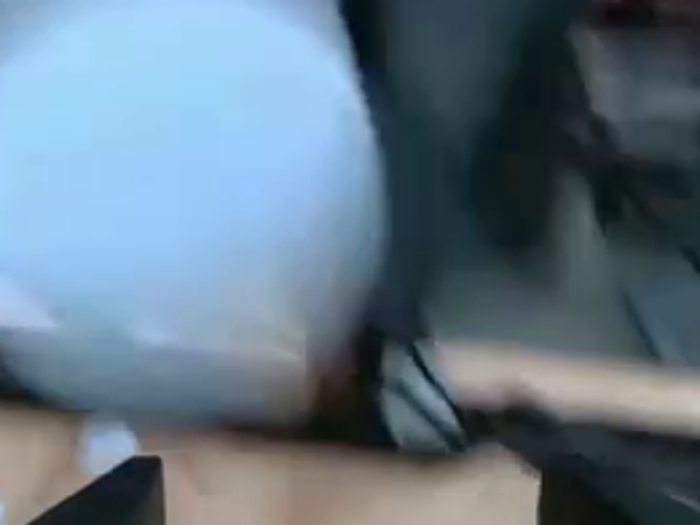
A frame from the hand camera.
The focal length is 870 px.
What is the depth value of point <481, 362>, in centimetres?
It's roughly 76.8 centimetres from the lens.
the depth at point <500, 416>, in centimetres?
Point <500, 416> sits about 66.4 centimetres away.
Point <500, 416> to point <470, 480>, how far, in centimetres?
About 30.4 centimetres, straight-line.
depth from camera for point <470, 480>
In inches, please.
That's 14.4 inches.
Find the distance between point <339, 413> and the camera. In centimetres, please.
Estimated at 64.6 centimetres.
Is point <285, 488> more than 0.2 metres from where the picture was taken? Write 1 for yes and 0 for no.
1
